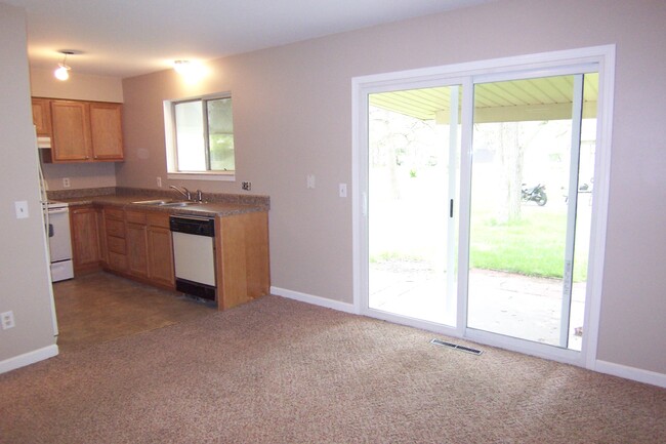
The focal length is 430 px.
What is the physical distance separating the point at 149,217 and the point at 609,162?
14.2 ft

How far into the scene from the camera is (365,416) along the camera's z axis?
244cm

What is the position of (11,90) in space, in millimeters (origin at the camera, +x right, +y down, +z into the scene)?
(-2219, -906, 2980)

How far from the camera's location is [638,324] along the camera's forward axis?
274 cm

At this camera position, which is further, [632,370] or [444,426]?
[632,370]

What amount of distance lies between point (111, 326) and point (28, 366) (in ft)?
2.52

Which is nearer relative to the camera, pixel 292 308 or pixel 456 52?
pixel 456 52

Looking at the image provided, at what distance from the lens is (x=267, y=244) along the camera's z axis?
15.2 ft

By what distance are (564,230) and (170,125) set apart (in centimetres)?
469

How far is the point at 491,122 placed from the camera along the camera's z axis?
10.8ft

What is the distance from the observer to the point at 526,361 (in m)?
3.06

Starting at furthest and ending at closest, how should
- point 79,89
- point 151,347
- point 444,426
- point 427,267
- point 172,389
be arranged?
point 79,89, point 427,267, point 151,347, point 172,389, point 444,426

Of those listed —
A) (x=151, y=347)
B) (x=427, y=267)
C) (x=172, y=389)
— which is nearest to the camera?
(x=172, y=389)

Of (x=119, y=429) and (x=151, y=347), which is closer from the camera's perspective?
(x=119, y=429)

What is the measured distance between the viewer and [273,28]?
3.68m

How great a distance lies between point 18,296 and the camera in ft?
10.2

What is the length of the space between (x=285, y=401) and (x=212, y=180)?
10.4ft

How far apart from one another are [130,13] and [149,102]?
8.25ft

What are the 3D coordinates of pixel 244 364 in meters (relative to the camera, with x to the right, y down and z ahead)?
(-0.63, 1.02, 3.08)

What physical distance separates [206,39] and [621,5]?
3275 mm

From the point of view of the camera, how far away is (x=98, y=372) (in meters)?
2.99

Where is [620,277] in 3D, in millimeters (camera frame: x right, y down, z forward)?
(1852, 356, 2779)

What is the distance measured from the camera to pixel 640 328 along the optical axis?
8.98 ft
